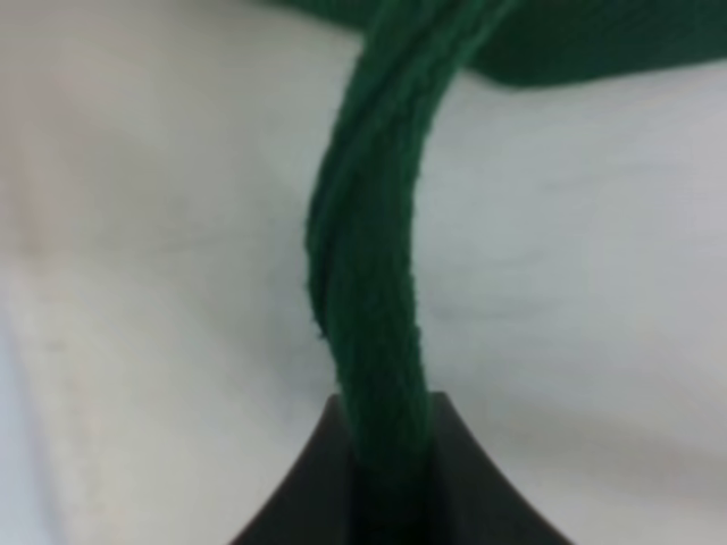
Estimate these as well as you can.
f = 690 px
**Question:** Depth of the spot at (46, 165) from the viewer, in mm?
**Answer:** 214 mm

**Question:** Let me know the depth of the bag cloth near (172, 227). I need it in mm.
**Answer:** 219 mm

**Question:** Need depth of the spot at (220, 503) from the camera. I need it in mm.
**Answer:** 255 mm

